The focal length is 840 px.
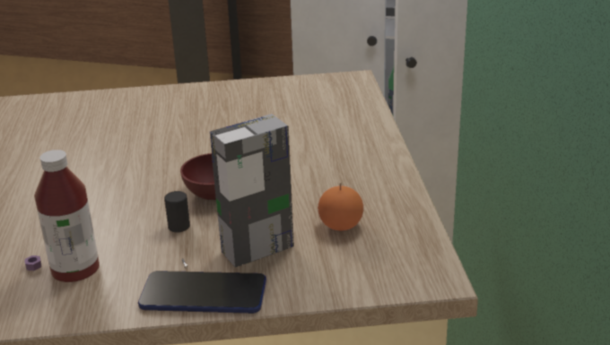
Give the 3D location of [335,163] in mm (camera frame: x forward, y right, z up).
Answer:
(1291, 46, 14)

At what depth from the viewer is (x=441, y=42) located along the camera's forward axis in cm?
209.0

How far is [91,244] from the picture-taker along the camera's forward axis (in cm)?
104.2

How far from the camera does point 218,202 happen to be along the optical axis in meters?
1.047

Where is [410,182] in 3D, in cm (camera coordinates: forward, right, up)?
(123.4, 15.4, -1.4)

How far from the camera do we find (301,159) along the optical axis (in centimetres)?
130.4

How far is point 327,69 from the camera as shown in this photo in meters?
2.298

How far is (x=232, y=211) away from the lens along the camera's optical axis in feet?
3.349

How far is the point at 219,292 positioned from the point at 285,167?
172 millimetres

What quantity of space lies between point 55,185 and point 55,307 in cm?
14.6

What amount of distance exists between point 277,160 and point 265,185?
35 mm

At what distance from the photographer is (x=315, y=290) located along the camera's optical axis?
39.96 inches

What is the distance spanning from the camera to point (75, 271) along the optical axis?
1.040 meters

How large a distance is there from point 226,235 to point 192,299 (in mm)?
101

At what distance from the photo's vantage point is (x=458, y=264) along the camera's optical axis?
1052mm

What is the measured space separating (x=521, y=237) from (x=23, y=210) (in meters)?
0.780

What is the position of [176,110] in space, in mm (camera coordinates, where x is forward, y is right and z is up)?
(1478, -227, 109)

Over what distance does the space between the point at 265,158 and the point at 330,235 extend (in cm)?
16.8
